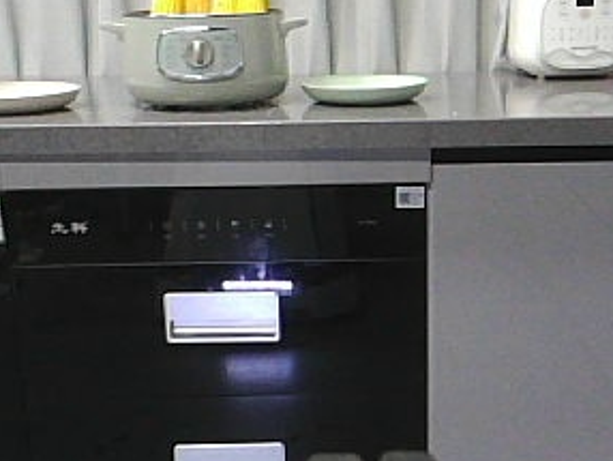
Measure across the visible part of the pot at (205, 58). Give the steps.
Physical size ≈ 23.4 cm
Endpoints: (123, 60), (286, 58)
Apparent size = √((286 − 123)² + (60 − 58)²) = 163 px
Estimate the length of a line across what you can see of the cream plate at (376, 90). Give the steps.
Physical size ≈ 17.2 cm
Endpoints: (305, 90), (421, 90)
Apparent size = 421 − 305 = 116 px
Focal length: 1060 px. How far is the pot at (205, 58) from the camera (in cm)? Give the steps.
Distance from the camera = focal length × physical size / apparent size = 1060 × 23.4 / 163 = 152.2 cm
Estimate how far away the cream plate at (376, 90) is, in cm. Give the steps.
Distance from the camera = focal length × physical size / apparent size = 1060 × 17.2 / 116 = 157.2 cm
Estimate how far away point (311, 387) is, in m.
1.547
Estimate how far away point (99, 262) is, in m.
1.488
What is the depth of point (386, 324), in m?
1.521
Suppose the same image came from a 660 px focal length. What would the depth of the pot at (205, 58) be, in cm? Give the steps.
Distance from the camera = focal length × physical size / apparent size = 660 × 23.4 / 163 = 94.7 cm
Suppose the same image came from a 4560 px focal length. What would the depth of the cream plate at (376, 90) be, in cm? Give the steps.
Distance from the camera = focal length × physical size / apparent size = 4560 × 17.2 / 116 = 676.1 cm
